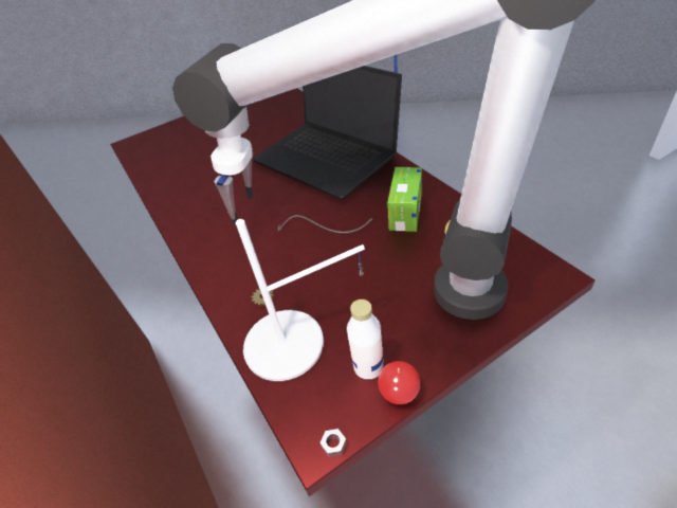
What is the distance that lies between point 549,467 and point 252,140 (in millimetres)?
1362

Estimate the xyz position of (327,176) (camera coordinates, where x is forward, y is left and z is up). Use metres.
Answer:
(1.137, 0.028, 0.195)

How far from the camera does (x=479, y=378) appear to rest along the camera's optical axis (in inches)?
65.35

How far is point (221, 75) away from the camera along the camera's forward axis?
0.667 meters

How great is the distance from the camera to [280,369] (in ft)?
2.480

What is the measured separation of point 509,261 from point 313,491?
0.544 meters

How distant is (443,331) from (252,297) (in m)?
0.369

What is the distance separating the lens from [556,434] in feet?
4.885

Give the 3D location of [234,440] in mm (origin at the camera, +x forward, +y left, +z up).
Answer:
(1602, 369, -661)

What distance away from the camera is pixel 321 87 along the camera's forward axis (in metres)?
1.231

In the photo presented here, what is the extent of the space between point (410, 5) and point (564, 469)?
1.455 m

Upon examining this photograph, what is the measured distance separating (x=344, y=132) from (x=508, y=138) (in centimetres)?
74.2

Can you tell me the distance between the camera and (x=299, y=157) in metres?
1.213

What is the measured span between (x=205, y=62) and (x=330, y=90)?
0.588m

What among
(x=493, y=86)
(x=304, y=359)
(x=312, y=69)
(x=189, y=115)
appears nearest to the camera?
(x=493, y=86)

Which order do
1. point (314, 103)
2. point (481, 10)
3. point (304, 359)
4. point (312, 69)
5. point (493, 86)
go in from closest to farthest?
point (481, 10) → point (493, 86) → point (312, 69) → point (304, 359) → point (314, 103)

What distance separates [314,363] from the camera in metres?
0.769

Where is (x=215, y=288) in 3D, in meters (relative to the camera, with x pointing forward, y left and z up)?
(0.925, 0.252, -0.070)

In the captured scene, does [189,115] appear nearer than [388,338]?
Yes

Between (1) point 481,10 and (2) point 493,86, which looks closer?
(1) point 481,10

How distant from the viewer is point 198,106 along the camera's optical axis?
696 mm

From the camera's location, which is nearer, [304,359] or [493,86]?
[493,86]

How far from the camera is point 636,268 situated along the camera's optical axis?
193.0 cm
